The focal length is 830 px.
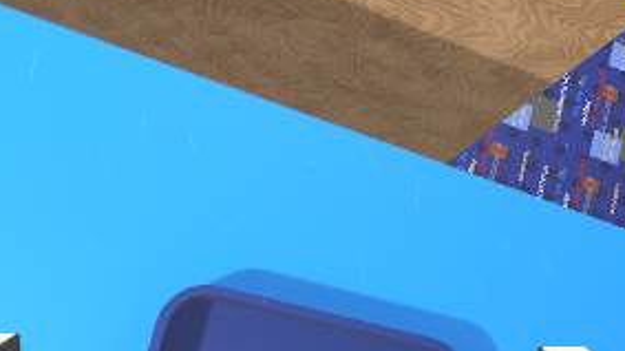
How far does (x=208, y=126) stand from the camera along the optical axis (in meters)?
0.52

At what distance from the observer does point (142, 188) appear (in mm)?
499

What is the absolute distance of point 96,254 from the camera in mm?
485

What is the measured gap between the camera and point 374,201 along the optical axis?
0.52 m

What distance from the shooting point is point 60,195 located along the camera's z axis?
0.49 metres

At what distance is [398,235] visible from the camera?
521 millimetres

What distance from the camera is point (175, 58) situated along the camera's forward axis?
1.22 meters

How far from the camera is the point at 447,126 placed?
3.779ft
